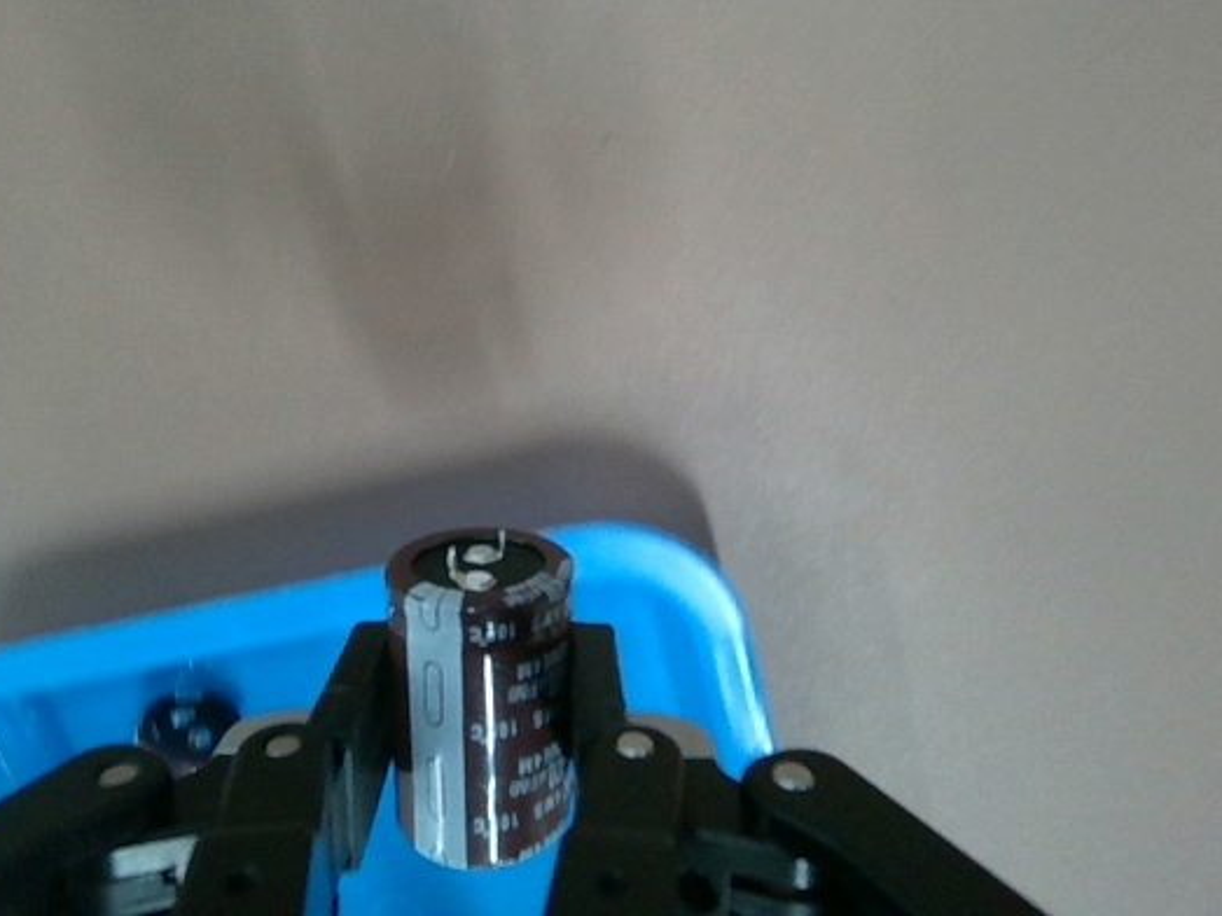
**How big is the dark brown electrolytic capacitor along its longest side (inches)? Just the number.**
2

**Is the dark brown electrolytic capacitor more than 0.4 inches wide, edge to edge? Yes or no?**
yes

**From where this photo was taken, how far away is the dark brown electrolytic capacitor (inches)? Just the number.**
5

